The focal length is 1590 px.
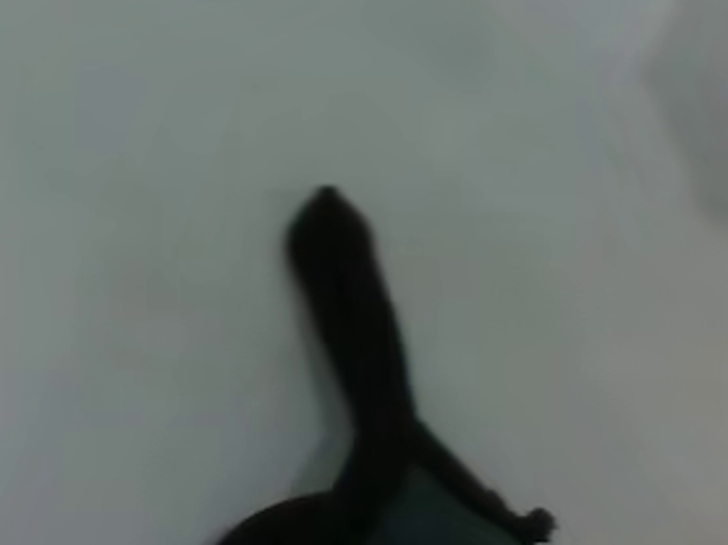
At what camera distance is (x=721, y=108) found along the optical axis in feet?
1.001

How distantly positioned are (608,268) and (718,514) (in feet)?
0.149

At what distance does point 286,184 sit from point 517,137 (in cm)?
4.5

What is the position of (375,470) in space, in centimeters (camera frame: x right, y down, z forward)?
(0.2, 3.0, 24.0)

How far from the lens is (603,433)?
0.262 m

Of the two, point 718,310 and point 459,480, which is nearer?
point 459,480

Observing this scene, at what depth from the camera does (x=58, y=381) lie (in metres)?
0.241

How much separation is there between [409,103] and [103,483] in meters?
0.093

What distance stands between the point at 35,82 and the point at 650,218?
0.110 m

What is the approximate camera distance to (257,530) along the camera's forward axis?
0.766 ft

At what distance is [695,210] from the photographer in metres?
0.291

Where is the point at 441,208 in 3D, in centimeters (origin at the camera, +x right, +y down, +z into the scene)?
(1.3, -1.1, 27.7)

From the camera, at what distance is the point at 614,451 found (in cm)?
26.1

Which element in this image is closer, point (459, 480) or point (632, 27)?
point (459, 480)

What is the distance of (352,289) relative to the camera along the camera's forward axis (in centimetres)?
26.1

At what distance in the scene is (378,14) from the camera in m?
0.295

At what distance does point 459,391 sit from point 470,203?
0.037 meters

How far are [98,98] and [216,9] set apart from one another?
0.031 m

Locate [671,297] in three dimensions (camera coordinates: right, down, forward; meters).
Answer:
(0.052, 0.004, 0.280)

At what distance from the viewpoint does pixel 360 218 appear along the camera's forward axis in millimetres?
270
